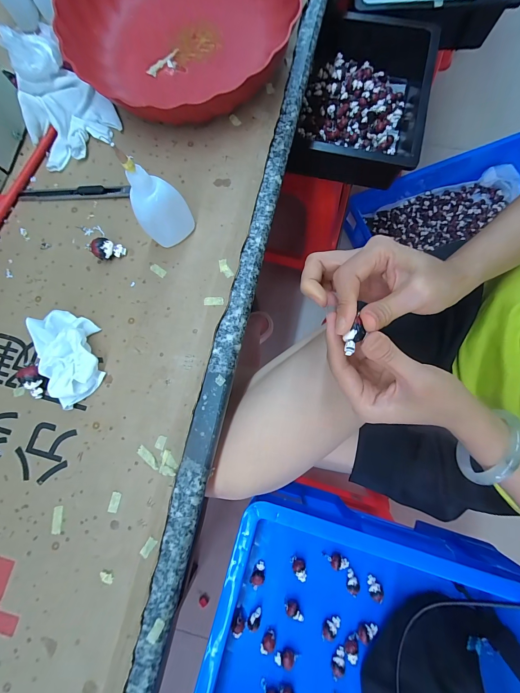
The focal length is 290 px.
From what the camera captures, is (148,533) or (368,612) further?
(368,612)

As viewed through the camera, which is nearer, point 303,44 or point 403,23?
point 303,44

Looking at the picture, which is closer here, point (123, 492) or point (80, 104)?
point (123, 492)

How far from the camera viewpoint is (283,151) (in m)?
0.303

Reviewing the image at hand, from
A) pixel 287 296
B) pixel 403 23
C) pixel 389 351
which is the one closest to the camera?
pixel 389 351

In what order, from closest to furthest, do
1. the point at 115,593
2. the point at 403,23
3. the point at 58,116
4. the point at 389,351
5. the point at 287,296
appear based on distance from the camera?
the point at 389,351 → the point at 115,593 → the point at 58,116 → the point at 403,23 → the point at 287,296

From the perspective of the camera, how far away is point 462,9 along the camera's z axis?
1.638 ft

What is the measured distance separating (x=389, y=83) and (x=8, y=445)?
2.889 ft

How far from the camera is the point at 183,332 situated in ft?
0.887

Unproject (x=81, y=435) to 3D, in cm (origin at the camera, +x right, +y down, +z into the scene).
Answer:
(-15.8, 7.8, 26.5)

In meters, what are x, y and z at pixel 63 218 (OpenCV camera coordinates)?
(-0.206, -0.136, 0.303)

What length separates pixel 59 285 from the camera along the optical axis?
0.955 ft

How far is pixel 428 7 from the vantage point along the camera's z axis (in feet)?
1.655

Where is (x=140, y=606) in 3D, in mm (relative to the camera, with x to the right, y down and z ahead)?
(-95, 207, 242)

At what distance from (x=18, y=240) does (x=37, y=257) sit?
0.031 meters

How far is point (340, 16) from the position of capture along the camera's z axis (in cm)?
51.1

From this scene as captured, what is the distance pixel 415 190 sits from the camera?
3.289ft

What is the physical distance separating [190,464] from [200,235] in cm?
21.8

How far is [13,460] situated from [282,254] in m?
0.804

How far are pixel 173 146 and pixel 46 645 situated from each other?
1.516 feet

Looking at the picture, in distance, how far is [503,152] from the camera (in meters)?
0.934

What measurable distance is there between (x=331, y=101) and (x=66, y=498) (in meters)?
0.765

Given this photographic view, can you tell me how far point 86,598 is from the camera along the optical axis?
24.4cm
